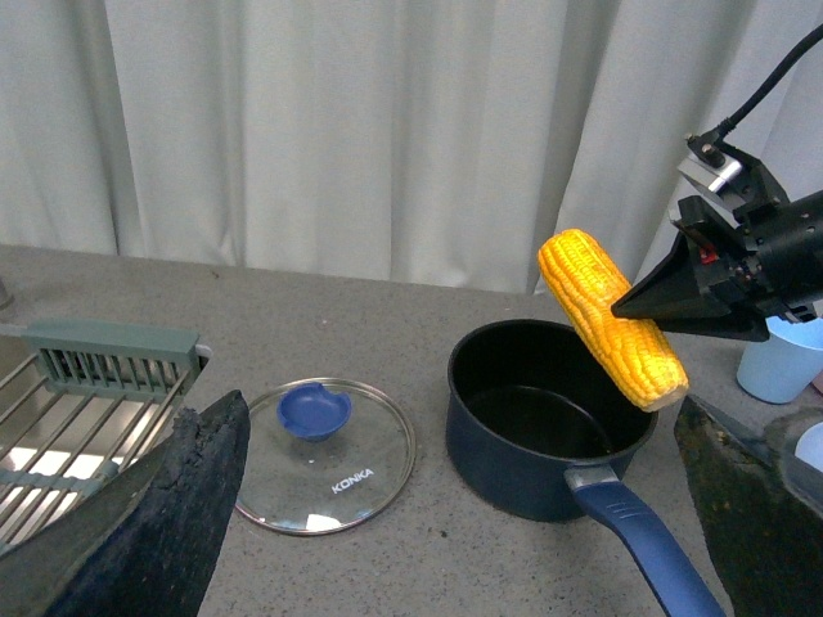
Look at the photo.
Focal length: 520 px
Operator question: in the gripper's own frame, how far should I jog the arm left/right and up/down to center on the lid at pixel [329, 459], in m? 0.081 m left; 0.267 m down.
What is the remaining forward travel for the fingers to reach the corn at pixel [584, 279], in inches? 9.3 in.
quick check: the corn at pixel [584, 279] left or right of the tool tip Right.
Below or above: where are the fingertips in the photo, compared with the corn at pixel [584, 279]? Below.
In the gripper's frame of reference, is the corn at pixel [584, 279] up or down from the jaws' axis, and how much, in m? 0.086 m down.
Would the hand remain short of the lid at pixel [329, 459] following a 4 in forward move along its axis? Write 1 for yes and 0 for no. 1
